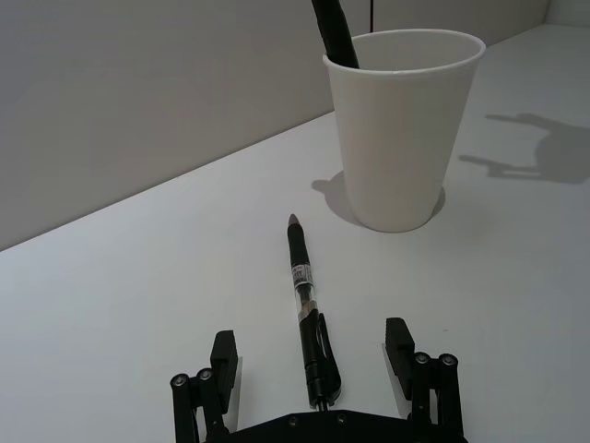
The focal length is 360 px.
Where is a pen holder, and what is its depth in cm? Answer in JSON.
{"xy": [396, 137], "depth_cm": 19.9}
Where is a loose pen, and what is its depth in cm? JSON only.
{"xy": [304, 294], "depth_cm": 20.8}
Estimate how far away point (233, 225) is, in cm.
27.7
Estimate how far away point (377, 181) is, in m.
0.226
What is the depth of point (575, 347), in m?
0.177
